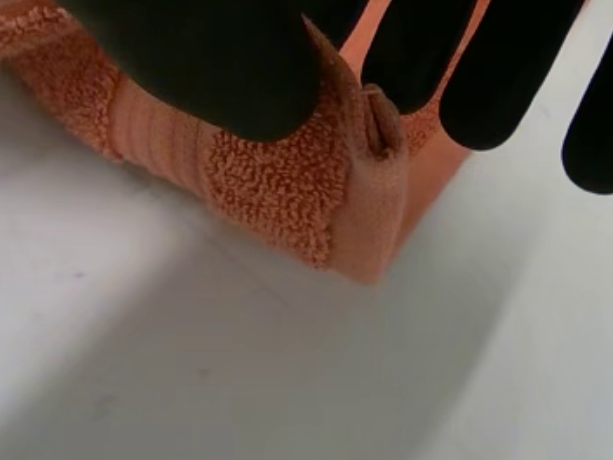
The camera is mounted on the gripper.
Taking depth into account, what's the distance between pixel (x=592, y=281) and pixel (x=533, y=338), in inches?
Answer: 1.7
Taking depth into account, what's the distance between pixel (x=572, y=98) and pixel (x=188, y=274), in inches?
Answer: 8.2
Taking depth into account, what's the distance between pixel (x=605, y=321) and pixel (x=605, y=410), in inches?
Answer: 1.4
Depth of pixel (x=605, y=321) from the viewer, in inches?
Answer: 9.3
